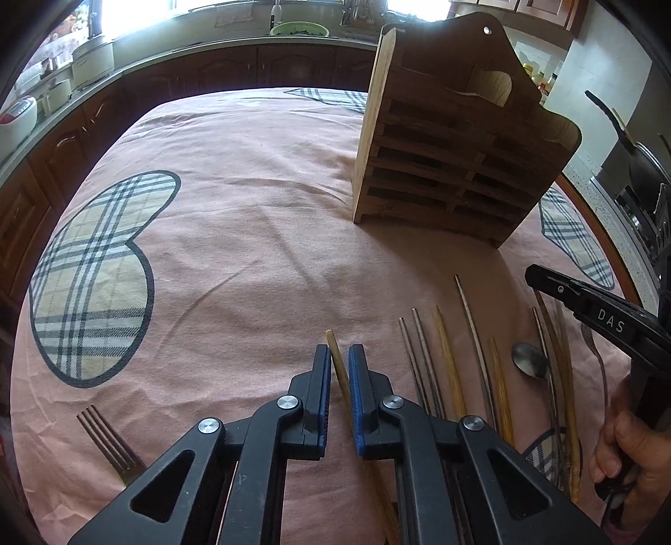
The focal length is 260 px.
how far the metal spoon at x=530, y=360 from the spot at x=328, y=206
[metres] No need to be exact. Answer in a sentence. (Use 'N/A' if it's out of view.) A straight line from the metal spoon at x=530, y=360 to the spot at x=328, y=206 would be 0.20 meters long.
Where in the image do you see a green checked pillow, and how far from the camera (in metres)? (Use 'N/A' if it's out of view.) N/A
How far does the camera sit from the wooden slatted utensil holder at x=453, y=138? [metres] No need to be exact. Answer in a sentence. (Use 'N/A' if it's out of view.) The photo places the wooden slatted utensil holder at x=453, y=138 at a depth of 0.13 meters.
